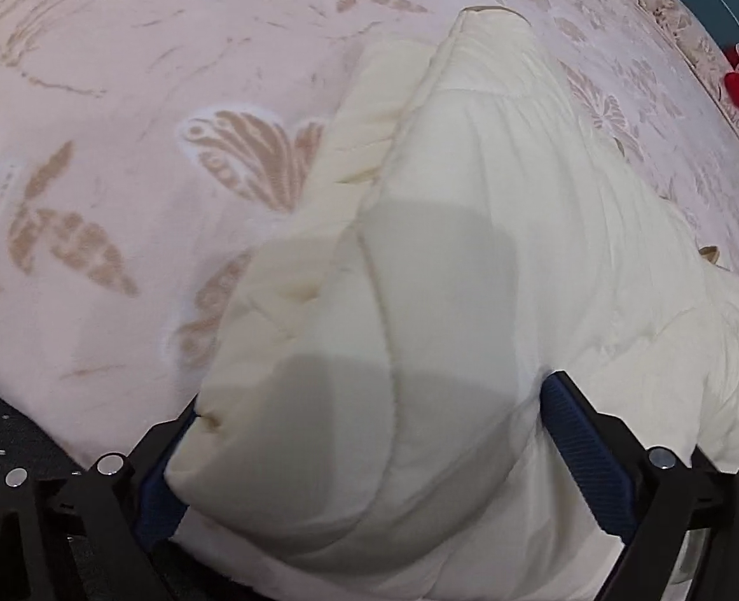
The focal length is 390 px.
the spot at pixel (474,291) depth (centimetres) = 9.8
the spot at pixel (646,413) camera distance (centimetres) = 13.5
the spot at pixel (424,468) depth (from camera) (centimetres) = 9.0
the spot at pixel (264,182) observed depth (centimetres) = 14.1
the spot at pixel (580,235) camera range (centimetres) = 12.6
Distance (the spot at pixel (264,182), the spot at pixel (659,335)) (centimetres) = 19.2
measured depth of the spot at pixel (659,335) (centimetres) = 15.2
